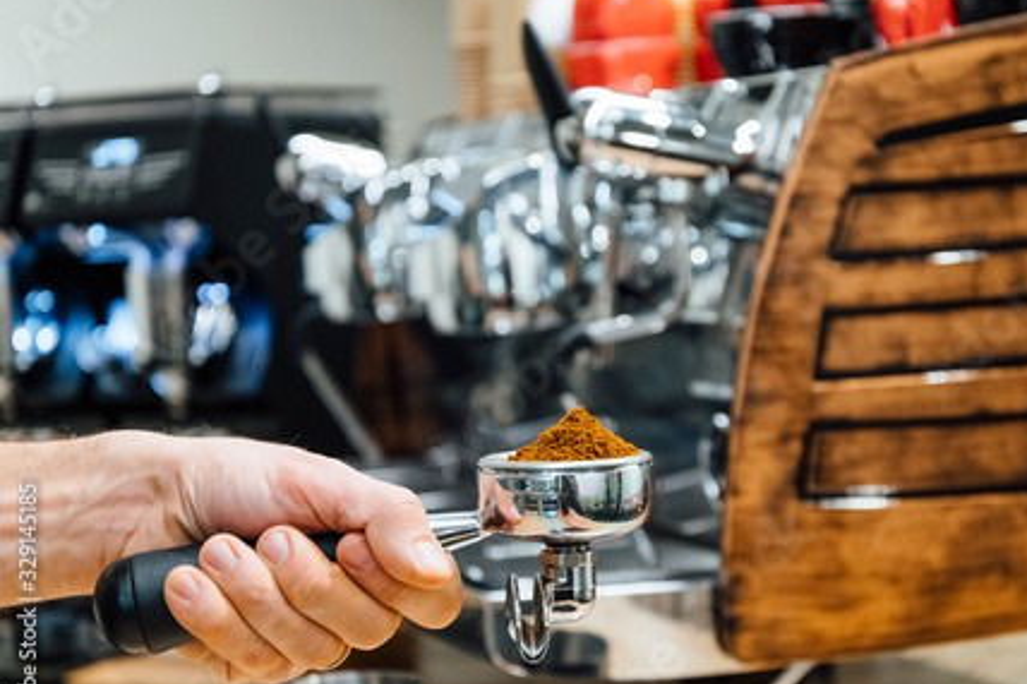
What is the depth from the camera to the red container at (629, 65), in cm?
131.7
